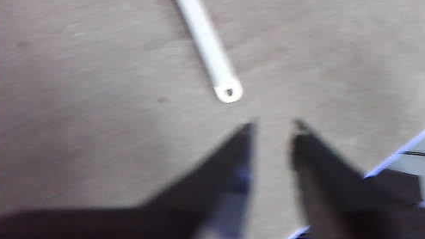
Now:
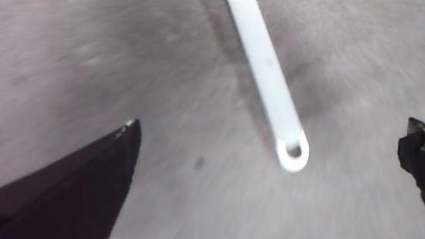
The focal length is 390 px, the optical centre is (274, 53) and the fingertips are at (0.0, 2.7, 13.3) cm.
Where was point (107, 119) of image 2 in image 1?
[94, 71]
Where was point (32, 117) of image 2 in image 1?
[34, 68]
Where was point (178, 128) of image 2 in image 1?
[145, 78]
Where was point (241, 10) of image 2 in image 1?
[187, 3]
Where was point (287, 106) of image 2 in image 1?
[224, 62]
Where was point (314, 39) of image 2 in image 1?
[237, 28]
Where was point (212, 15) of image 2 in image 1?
[164, 9]
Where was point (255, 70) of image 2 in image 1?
[200, 39]
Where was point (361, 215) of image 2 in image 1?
[276, 130]
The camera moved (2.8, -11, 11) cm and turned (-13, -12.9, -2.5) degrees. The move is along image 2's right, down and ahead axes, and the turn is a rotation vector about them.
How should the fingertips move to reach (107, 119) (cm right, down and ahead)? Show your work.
In image 1: (94, 71)
Lens distortion: small
With the camera's turn undone = (94, 71) rotated by (13, 12.9, 2.5) degrees = (192, -22)
Shift in y = -22 - 119 = -141 px
Pixels from centre = -22 - 53 = -75 px
Depth = (focal length × move down - pixels from centre × move ahead) / shift = (390 × (-11) - (-75) × 11) / (-141) = (-4290 - (-825)) / (-141) = -3465 / (-141) = 24.6 cm
Right of the camera = (x - centre x) × depth / focal length = (107 - 274) × 24.6 / 390 = -10.5 cm
Down from the camera = (y - centre y) × depth / focal length = (119 - 53) × 24.6 / 390 = 4.2 cm
Offset = (right, down, depth) - fingertips = (-10.5, 4.2, 24.6) - (0.0, 2.7, 13.3) = (-10.5, 1.5, 11.3) cm
Would the fingertips close on that exact spot? no
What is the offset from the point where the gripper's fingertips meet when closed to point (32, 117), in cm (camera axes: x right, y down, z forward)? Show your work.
In image 1: (34, 68)
Lens distortion: small
With the camera's turn undone = (34, 68) rotated by (13, 12.9, 2.5) degrees = (140, -27)
Shift in y = -27 - 117 = -144 px
Pixels from centre = -27 - 53 = -80 px
Depth = (focal length × move down - pixels from centre × move ahead) / shift = (390 × (-11) - (-80) × 11) / (-144) = (-4290 - (-880)) / (-144) = -3410 / (-144) = 23.7 cm
Right of the camera = (x - centre x) × depth / focal length = (32 - 274) × 23.7 / 390 = -14.7 cm
Down from the camera = (y - centre y) × depth / focal length = (117 - 53) × 23.7 / 390 = 3.9 cm
Offset = (right, down, depth) - fingertips = (-14.7, 3.9, 23.7) - (0.0, 2.7, 13.3) = (-14.7, 1.2, 10.4) cm
Would the fingertips close on that exact spot? no
